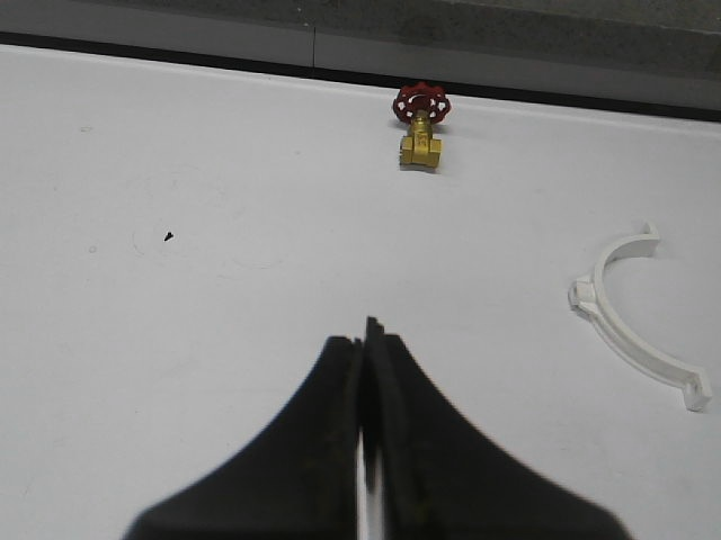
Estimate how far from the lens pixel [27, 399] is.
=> About 32.0 centimeters.
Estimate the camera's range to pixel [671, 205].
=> About 48.3 centimeters.
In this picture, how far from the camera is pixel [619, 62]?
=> About 52.4 centimeters.
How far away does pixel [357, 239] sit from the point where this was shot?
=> About 42.5 centimeters.
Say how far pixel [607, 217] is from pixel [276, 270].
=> About 27.9 centimeters.
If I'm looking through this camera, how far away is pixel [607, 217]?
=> About 46.6 centimeters.
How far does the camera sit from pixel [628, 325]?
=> About 39.5 centimeters.
